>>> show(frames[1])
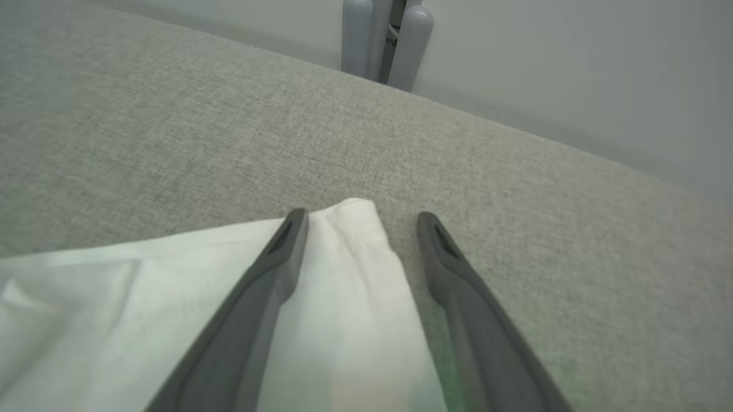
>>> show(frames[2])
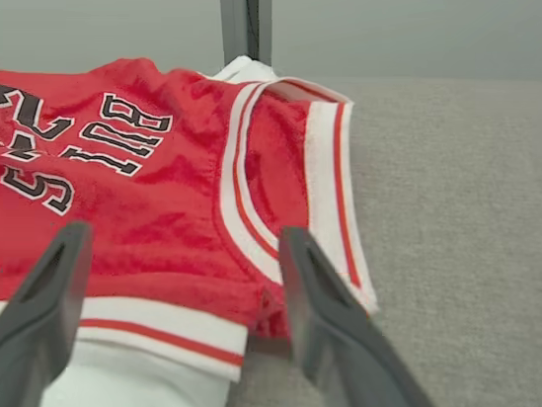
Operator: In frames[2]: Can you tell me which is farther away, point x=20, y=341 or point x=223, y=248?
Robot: Point x=223, y=248.
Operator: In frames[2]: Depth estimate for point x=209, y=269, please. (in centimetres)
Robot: Approximately 20.9 centimeters.
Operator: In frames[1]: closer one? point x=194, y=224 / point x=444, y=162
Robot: Point x=194, y=224.
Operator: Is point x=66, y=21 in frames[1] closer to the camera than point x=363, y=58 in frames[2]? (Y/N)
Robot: Y.
